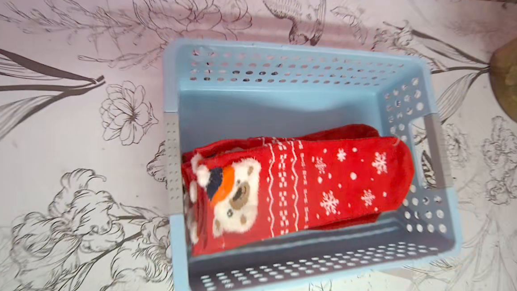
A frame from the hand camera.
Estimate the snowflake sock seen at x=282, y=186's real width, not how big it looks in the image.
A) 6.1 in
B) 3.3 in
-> B
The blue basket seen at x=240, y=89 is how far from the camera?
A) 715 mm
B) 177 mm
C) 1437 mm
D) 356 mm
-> D
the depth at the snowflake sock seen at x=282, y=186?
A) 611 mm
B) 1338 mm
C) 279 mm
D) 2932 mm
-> C
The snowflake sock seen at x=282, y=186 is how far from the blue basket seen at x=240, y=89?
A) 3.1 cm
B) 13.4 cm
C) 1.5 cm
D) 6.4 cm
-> B
